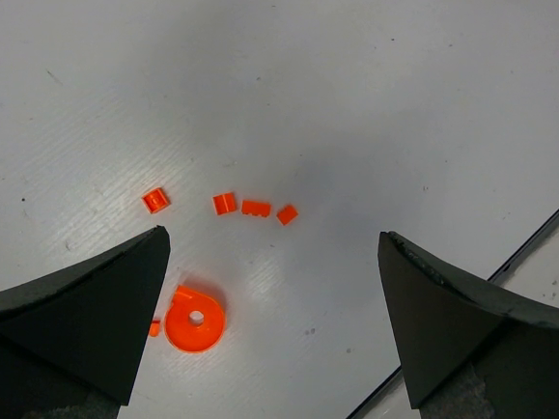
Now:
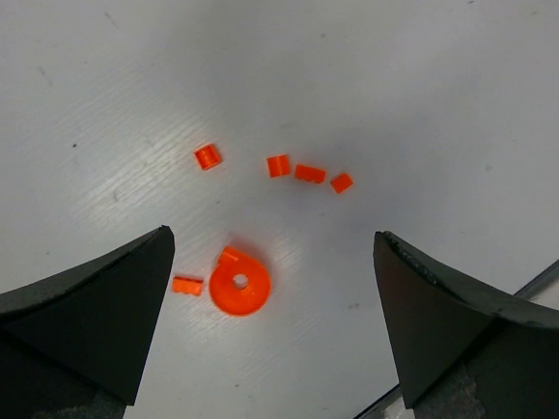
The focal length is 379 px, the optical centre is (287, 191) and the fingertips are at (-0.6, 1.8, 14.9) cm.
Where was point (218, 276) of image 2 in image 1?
[174, 315]
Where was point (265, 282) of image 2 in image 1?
[221, 317]
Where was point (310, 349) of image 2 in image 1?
[271, 378]
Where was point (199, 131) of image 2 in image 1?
[146, 176]
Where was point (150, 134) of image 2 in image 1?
[98, 183]
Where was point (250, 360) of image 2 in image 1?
[212, 395]
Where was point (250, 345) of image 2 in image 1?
[211, 380]
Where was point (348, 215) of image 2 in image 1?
[296, 244]
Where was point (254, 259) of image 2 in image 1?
[208, 295]
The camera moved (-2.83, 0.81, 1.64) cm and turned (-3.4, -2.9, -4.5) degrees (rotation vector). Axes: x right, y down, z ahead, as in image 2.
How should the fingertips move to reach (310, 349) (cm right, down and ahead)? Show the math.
Match in image 1: (271, 378)
Lens distortion: small
With the camera's turn undone = (271, 378) rotated by (3.4, 2.9, 4.5) degrees = (277, 349)
Disparity in x = 277 - 310 = -33 px
Pixels from centre = 277 - 287 = -10 px
Depth = (focal length * move right - pixels from centre * move ahead) / disparity = (379 * (-2.83) - (-10) * 1.64) / (-33) = (-1072.57 - (-16.4)) / (-33) = -1056.17 / (-33) = 32.0 cm
Right of the camera = (x - centre x) * depth / focal length = (310 - 287) * 32.0 / 379 = 1.9 cm
Down from the camera = (y - centre y) * depth / focal length = (349 - 191) * 32.0 / 379 = 13.3 cm
Offset = (right, down, depth) - fingertips = (1.9, 13.3, 32.0) - (-0.6, 1.8, 14.9) = (2.5, 11.5, 17.1) cm
Between the fingers? no
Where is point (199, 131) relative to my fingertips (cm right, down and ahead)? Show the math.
Match in image 1: (146, 176)
Lens distortion: small
With the camera's turn undone = (146, 176) rotated by (3.4, 2.9, 4.5) degrees = (169, 144)
Disparity in x = 169 - 199 = -30 px
Pixels from centre = 169 - 287 = -118 px
Depth = (focal length * move right - pixels from centre * move ahead) / disparity = (379 * (-2.83) - (-118) * 1.64) / (-30) = (-1072.57 - (-193.52)) / (-30) = -879.05 / (-30) = 29.3 cm
Right of the camera = (x - centre x) * depth / focal length = (199 - 287) * 29.3 / 379 = -6.8 cm
Down from the camera = (y - centre y) * depth / focal length = (131 - 191) * 29.3 / 379 = -4.6 cm
Offset = (right, down, depth) - fingertips = (-6.8, -4.6, 29.3) - (-0.6, 1.8, 14.9) = (-6.2, -6.4, 14.4) cm
Between the fingers? no
